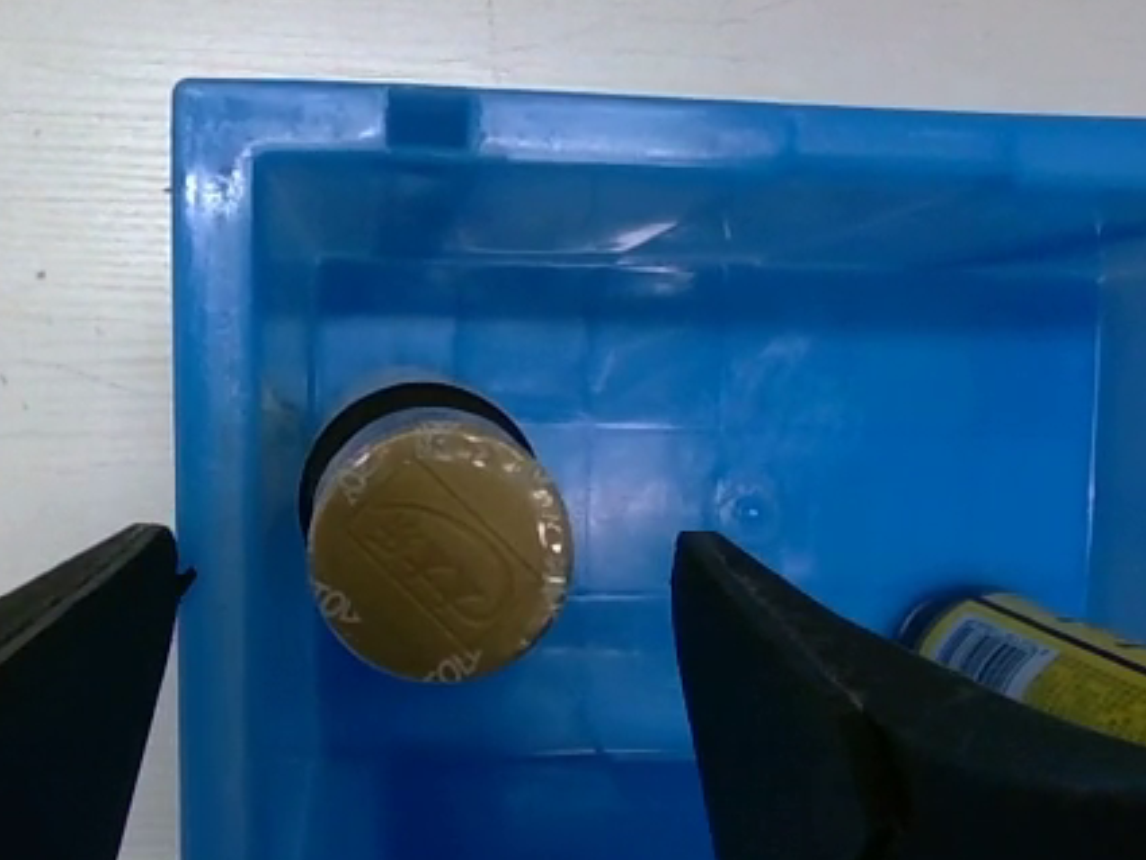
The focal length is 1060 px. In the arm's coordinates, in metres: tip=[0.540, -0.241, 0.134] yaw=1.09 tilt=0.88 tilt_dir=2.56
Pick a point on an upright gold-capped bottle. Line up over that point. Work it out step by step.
Upright gold-capped bottle: at (438, 559)
Where the gripper would land: (418, 552)
Error right in the image ~ 0.000 m
Error up in the image ~ 0.002 m
Image right, in the arm's axes = (cos(yaw), sin(yaw)) = (cos(1.09), sin(1.09)) = (0.462, 0.887)
Image up, in the arm's axes = (-sin(yaw), cos(yaw)) = (-0.887, 0.462)
Move = error right * image right + error up * image up = 0.000 * (0.462, 0.887) + 0.002 * (-0.887, 0.462) = (-0.002, 0.001) m
Goal = tip + move = (0.540, -0.241) + (-0.002, 0.001) = (0.538, -0.240) m
Length of the move = sqrt((-0.002)**2 + 0.001**2) = 0.002 m
Lined up to begin with (within 0.02 m)? 0.002 < 0.02, so yes
